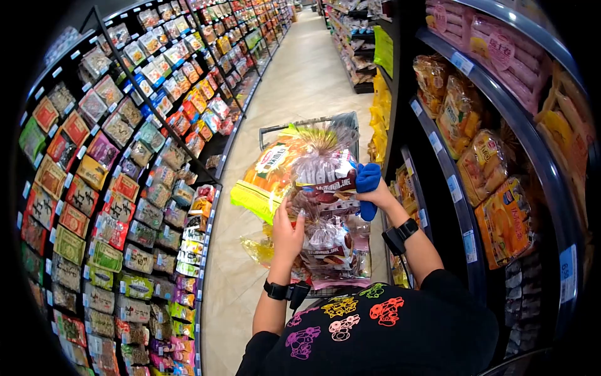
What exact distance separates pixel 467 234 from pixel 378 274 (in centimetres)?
99.1

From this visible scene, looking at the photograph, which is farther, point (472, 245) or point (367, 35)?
point (367, 35)

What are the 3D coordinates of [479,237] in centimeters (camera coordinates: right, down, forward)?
(42.1, 12.3, 32.0)

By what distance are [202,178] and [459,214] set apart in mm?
2045

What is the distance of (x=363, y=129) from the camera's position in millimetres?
2167

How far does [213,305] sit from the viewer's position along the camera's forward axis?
137.5cm

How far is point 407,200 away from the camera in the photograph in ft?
3.108

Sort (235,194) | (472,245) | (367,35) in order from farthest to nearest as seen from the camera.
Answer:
(367,35) > (235,194) > (472,245)

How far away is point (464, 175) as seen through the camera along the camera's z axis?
0.392 meters

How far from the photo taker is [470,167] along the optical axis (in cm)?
35.7

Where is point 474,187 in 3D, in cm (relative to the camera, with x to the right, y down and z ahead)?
(41.5, 0.0, 34.7)

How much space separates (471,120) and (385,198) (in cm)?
32.1

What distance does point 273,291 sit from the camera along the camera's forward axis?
1.203 ft

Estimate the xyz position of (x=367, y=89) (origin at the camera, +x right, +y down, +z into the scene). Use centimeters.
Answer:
(82.5, -135.8, 233.0)

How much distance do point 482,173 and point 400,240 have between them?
26.8cm

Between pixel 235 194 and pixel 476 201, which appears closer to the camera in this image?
pixel 476 201

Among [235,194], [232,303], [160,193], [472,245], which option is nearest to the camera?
[472,245]

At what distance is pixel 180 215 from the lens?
1509 mm

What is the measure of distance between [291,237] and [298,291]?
0.406 feet

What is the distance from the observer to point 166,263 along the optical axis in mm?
1232

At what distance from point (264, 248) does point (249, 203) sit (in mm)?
142

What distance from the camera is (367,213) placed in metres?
0.469

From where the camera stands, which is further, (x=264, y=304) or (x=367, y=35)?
(x=367, y=35)
